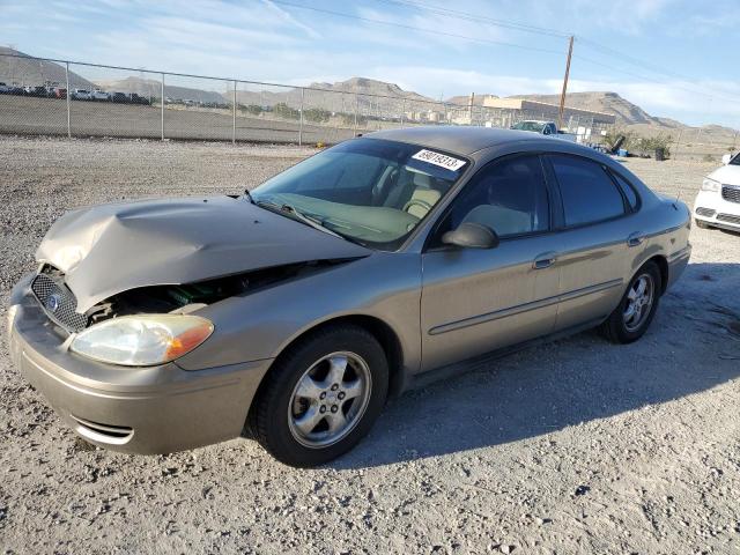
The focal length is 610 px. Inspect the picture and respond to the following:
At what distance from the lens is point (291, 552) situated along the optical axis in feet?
7.93

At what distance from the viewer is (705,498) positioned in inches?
117

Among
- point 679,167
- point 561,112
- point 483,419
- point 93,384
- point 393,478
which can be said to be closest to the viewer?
point 93,384

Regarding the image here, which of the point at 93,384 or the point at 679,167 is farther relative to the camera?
the point at 679,167

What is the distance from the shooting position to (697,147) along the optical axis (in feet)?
183

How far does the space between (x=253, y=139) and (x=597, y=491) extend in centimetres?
2145

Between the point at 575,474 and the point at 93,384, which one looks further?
the point at 575,474

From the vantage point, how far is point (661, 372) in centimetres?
441

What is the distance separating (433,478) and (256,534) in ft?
2.97

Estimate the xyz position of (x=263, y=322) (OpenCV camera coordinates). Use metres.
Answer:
(-0.45, 0.19, 2.57)

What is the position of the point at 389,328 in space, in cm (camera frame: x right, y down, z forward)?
(10, 26, 306)

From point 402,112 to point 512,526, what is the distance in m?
25.5

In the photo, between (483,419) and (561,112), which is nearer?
(483,419)

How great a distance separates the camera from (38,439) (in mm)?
2959

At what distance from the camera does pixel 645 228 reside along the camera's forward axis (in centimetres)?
468

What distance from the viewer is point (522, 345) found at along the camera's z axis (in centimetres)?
386

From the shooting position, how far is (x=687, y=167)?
1062 inches

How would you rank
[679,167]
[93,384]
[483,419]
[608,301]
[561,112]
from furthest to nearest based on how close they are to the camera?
[561,112] > [679,167] > [608,301] > [483,419] > [93,384]

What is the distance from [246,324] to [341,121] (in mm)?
37553

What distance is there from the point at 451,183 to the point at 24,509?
2.59 m

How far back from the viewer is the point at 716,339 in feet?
16.9

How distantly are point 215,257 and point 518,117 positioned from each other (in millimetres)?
35687

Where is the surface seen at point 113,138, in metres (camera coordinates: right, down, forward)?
(-7.46, -4.06, 17.70)
